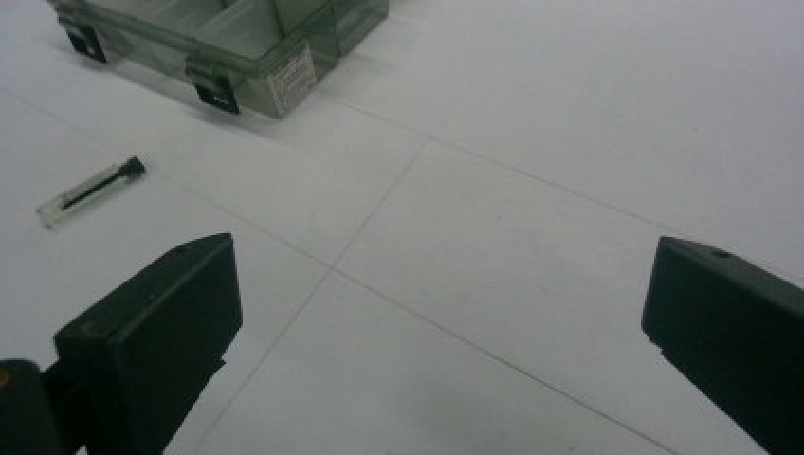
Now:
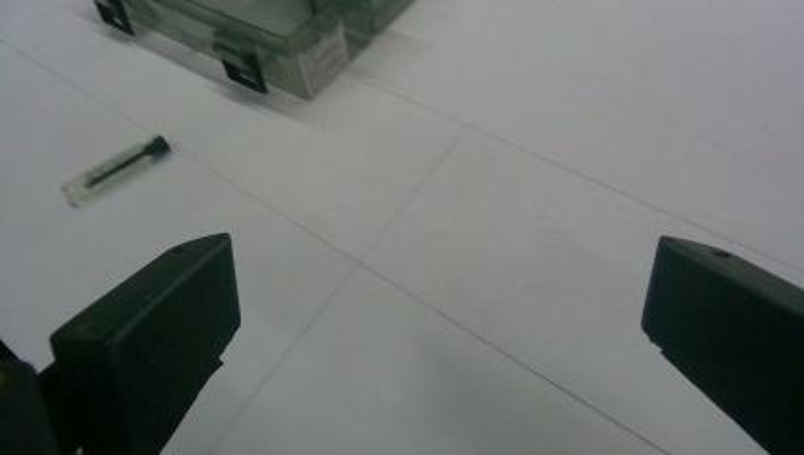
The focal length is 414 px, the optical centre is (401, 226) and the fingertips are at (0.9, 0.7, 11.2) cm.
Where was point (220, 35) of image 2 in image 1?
[192, 60]
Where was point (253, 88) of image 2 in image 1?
[225, 109]
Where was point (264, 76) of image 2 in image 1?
[236, 98]
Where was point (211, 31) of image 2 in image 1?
[183, 57]
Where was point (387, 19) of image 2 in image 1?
[352, 43]
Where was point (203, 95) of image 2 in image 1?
[177, 118]
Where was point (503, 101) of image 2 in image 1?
[463, 114]
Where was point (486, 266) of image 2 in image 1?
[456, 267]
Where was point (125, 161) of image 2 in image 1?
[101, 183]
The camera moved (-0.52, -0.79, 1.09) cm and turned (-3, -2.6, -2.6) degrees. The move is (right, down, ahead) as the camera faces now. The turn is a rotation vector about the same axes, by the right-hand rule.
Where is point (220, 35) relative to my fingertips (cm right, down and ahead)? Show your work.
Match in image 1: (192, 60)
Lens distortion: small
Corrected for the turn = (192, 60) rotated by (3, 2.6, 2.6) degrees = (219, 29)
Disparity in y = 29 - 35 = -6 px, too small to triangulate
Depth by eye: about 21.1 cm
Right of the camera: about -9.3 cm
Down from the camera: about -9.9 cm
Offset = (right, down, depth) - fingertips = (-9.3, -9.9, 21.1) - (0.9, 0.7, 11.2) = (-10.2, -10.6, 9.9) cm
Between the fingers? no
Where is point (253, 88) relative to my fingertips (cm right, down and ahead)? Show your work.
Match in image 1: (225, 109)
Lens distortion: small
Corrected for the turn = (225, 109) rotated by (3, 2.6, 2.6) degrees = (250, 80)
Disparity in y = 80 - 88 = -8 px, too small to triangulate
Depth by eye: about 22.9 cm
Right of the camera = (x - centre x) * depth / focal length = (253 - 401) * 22.9 / 414 = -8.2 cm
Down from the camera = (y - centre y) * depth / focal length = (88 - 226) * 22.9 / 414 = -7.6 cm
Offset = (right, down, depth) - fingertips = (-8.2, -7.6, 22.9) - (0.9, 0.7, 11.2) = (-9.1, -8.3, 11.7) cm
Between the fingers? no
